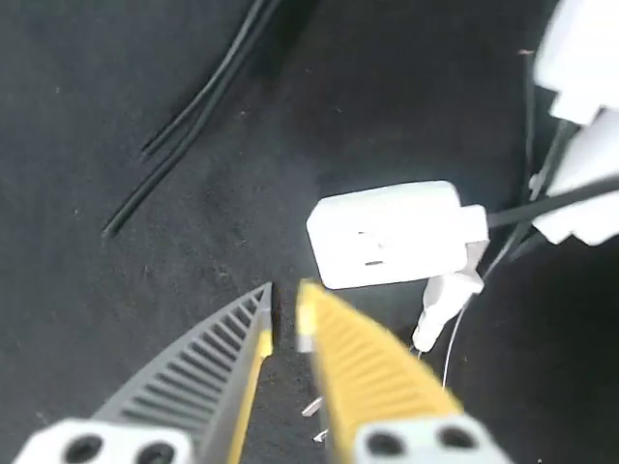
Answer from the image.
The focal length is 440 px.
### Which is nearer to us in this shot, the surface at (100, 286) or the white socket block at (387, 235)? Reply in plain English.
The white socket block at (387, 235), I think.

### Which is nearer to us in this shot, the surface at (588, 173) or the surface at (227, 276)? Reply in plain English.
The surface at (588, 173), I think.

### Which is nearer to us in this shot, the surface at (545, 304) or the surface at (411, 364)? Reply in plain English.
The surface at (411, 364), I think.

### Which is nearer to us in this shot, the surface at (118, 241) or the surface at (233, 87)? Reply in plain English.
The surface at (233, 87), I think.

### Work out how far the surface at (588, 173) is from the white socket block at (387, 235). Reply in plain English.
Best guess: 6.4 cm.

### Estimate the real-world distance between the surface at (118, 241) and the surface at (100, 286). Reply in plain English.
It's about 2.3 cm.

